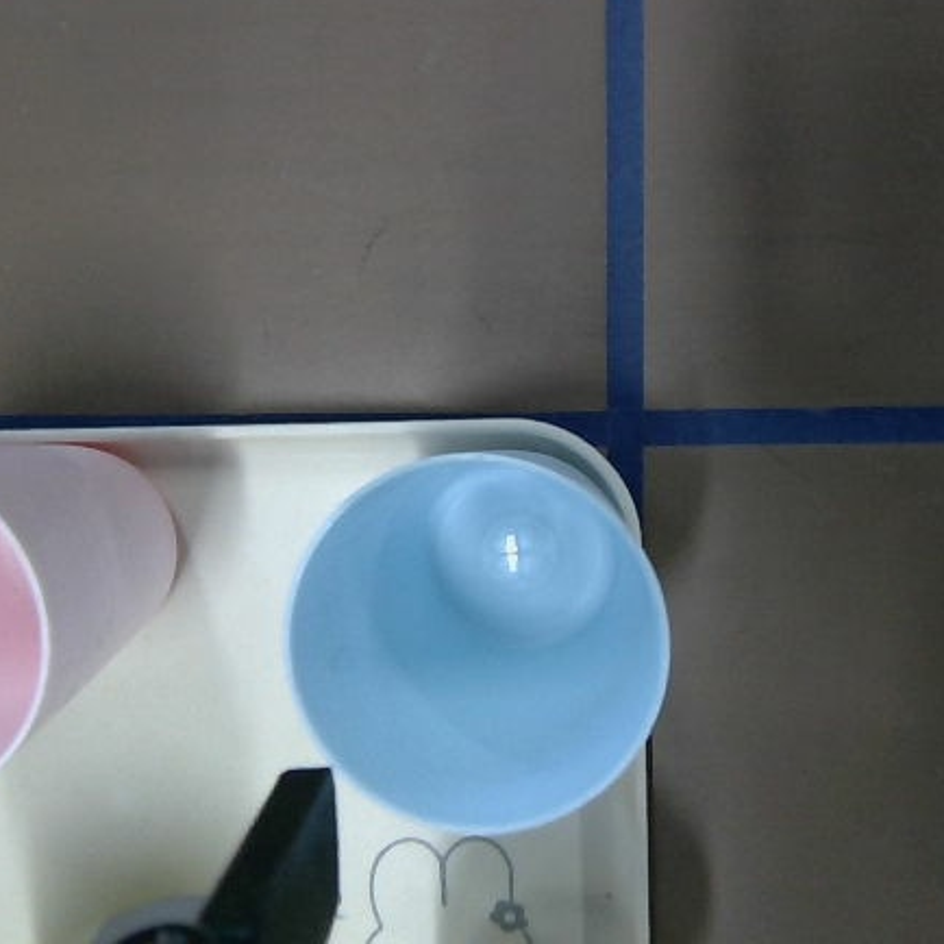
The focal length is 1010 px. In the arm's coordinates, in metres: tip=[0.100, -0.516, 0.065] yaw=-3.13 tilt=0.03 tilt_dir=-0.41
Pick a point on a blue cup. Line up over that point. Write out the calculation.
Blue cup: pixel (479, 644)
Where the gripper would land: (648, 733)
Error right in the image ≈ -0.036 m
Error up in the image ≈ 0.003 m
Image right, in the arm's axes = (cos(yaw), sin(yaw)) = (cos(-3.13), sin(-3.13)) = (-1.000, -0.012)
Image up, in the arm's axes = (-sin(yaw), cos(yaw)) = (0.012, -1.000)
Move = error right × image right + error up × image up = -0.036 × (-1.000, -0.012) + 0.003 × (0.012, -1.000) = (0.036, -0.003) m
Target = tip + move = (0.100, -0.516) + (0.036, -0.003) = (0.136, -0.519) m
Length of the move = √(0.036² + (-0.003)²) = 0.036 m
Lined up to begin with (within 0.02 m)? 0.036 ≥ 0.02, so no
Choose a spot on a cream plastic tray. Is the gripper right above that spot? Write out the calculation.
Cream plastic tray: pixel (122, 808)
Where the gripper would land: (648, 733)
Error right in the image ≈ -0.125 m
Error up in the image ≈ -0.041 m
Image right, in the arm's axes = (cos(yaw), sin(yaw)) = (cos(-3.13), sin(-3.13)) = (-1.000, -0.012)
Image up, in the arm's axes = (-sin(yaw), cos(yaw)) = (0.012, -1.000)
Move = error right × image right + error up × image up = -0.125 × (-1.000, -0.012) + (-0.041) × (0.012, -1.000) = (0.125, 0.043) m
Target = tip + move = (0.100, -0.516) + (0.125, 0.043) = (0.225, -0.473) m
Length of the move = √(0.125² + 0.043²) = 0.132 m
Lined up (within 0.02 m)? 0.132 ≥ 0.02, so no
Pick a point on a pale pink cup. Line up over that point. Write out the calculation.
Pale pink cup: pixel (27, 557)
Where the gripper would land: (648, 733)
Error right in the image ≈ -0.112 m
Error up in the image ≈ 0.033 m
Image right, in the arm's axes = (cos(yaw), sin(yaw)) = (cos(-3.13), sin(-3.13)) = (-1.000, -0.012)
Image up, in the arm's axes = (-sin(yaw), cos(yaw)) = (0.012, -1.000)
Move = error right × image right + error up × image up = -0.112 × (-1.000, -0.012) + 0.033 × (0.012, -1.000) = (0.112, -0.032) m
Target = tip + move = (0.100, -0.516) + (0.112, -0.032) = (0.212, -0.548) m
Length of the move = √(0.112² + (-0.032)²) = 0.116 m
Lined up to begin with (within 0.02 m)? 0.116 ≥ 0.02, so no
